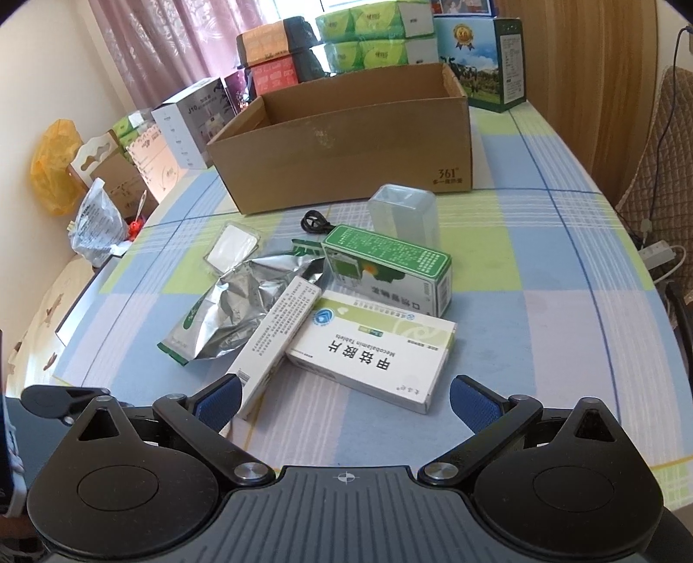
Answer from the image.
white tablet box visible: Yes.
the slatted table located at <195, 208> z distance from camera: Not in view.
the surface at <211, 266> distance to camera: 0.366 m.
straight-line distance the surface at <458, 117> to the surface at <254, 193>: 0.290 m.
